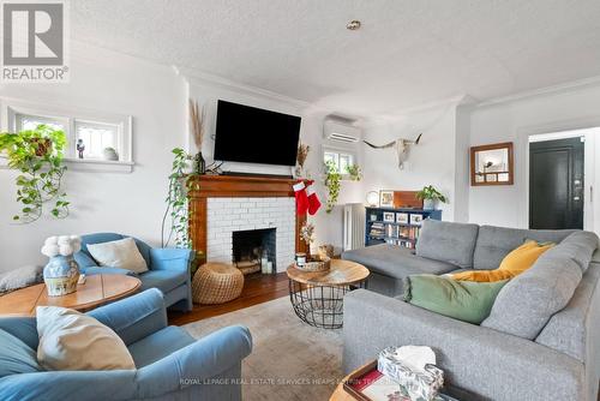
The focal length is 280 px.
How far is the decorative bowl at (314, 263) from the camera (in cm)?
243.6
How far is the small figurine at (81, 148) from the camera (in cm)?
270.7
